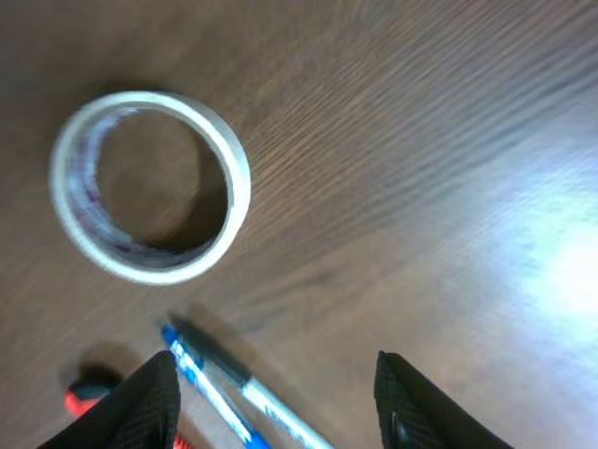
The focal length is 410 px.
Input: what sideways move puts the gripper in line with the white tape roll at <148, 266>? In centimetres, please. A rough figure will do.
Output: left: 7 centimetres
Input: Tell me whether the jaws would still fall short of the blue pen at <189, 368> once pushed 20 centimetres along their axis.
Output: no
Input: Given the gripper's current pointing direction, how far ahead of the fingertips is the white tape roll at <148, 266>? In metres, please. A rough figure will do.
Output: approximately 0.10 metres
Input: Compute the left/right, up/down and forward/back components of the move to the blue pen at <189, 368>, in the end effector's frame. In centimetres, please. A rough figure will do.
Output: left: 5 centimetres, then down: 10 centimetres, then forward: 11 centimetres
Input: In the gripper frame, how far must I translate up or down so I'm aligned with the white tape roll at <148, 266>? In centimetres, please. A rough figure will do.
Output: down: 3 centimetres
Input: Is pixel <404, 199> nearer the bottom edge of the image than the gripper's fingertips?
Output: no
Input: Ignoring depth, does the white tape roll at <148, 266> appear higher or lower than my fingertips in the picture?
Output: higher
